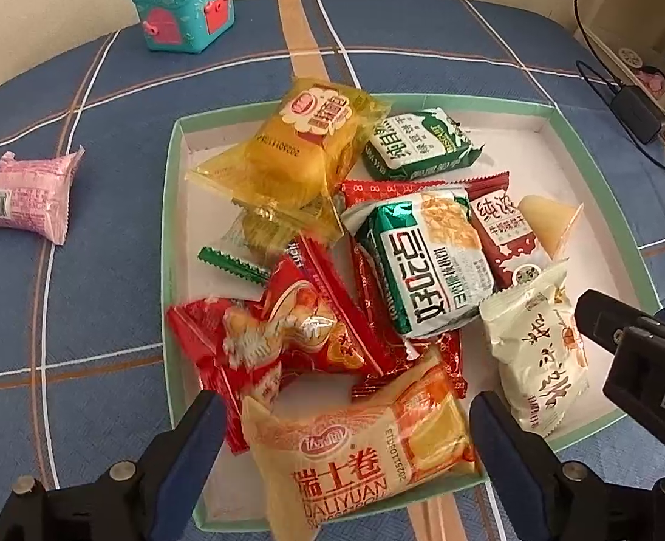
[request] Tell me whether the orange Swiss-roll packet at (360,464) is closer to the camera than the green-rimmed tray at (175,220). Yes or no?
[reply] yes
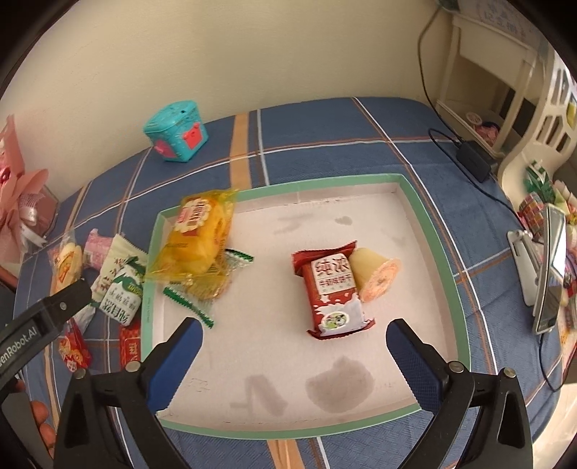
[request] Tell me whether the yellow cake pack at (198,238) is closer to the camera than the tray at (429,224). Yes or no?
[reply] yes
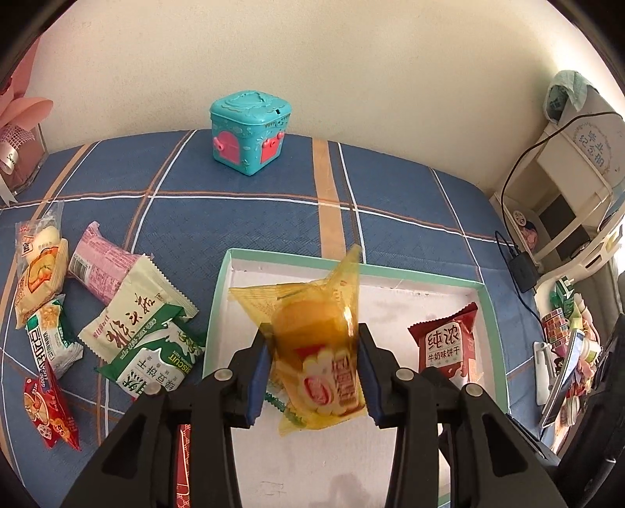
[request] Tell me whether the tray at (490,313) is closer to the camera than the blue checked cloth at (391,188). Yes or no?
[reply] yes
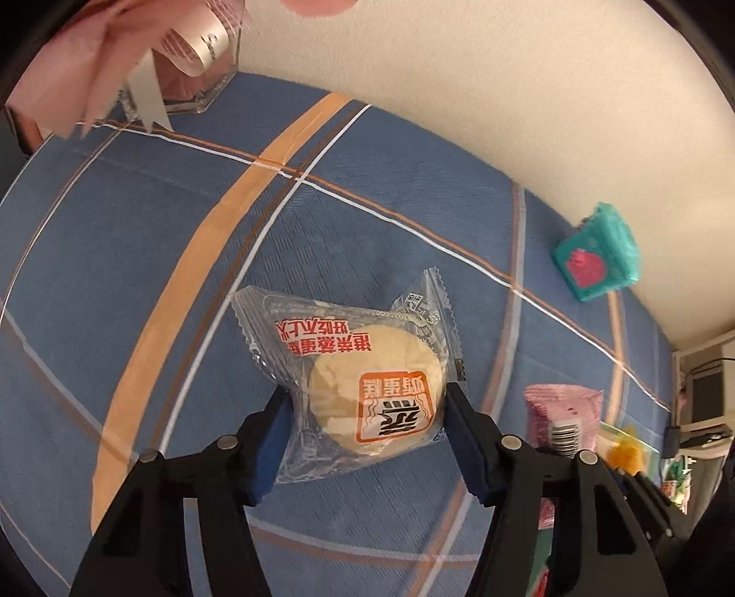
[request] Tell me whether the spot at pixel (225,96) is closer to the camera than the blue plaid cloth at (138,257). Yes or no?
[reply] no
